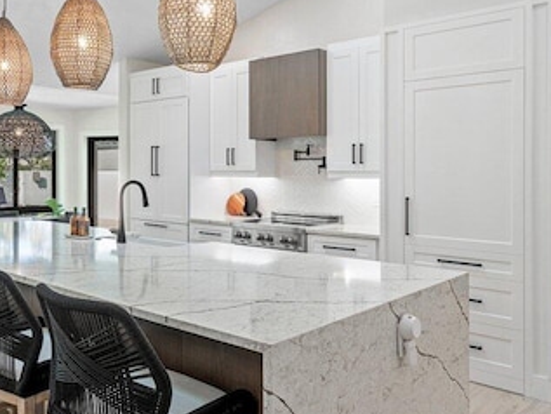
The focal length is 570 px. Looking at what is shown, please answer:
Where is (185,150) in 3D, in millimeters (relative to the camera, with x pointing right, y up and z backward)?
(-897, 555, -5453)

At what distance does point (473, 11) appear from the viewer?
141 inches

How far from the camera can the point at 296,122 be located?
15.8 ft

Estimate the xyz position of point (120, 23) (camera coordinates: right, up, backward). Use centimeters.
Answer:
(-145, 172, -506)

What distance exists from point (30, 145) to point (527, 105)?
9.74ft

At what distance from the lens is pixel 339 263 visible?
257cm

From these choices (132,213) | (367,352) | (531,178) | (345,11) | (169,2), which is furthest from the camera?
(132,213)

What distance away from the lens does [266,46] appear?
5490 mm

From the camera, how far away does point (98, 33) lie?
2.75 m

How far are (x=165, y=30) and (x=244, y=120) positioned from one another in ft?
9.06

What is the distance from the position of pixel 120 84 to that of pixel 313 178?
235 centimetres

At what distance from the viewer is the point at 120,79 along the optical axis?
5.88m

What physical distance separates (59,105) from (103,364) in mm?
8253

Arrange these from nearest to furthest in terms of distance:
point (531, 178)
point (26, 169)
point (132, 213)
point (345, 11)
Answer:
point (531, 178) < point (345, 11) < point (132, 213) < point (26, 169)

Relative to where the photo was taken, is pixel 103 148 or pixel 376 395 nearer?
pixel 376 395

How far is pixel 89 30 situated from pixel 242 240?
2.59 metres

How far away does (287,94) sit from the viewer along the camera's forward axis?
486 cm

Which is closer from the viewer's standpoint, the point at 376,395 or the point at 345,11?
the point at 376,395

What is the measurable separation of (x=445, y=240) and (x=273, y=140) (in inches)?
81.3

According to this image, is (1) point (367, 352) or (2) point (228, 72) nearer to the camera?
(1) point (367, 352)

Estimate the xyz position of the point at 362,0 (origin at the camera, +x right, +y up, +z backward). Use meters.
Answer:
(0.71, 1.74, -4.90)

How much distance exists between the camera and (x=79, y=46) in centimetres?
271

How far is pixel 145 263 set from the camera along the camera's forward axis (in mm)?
2458
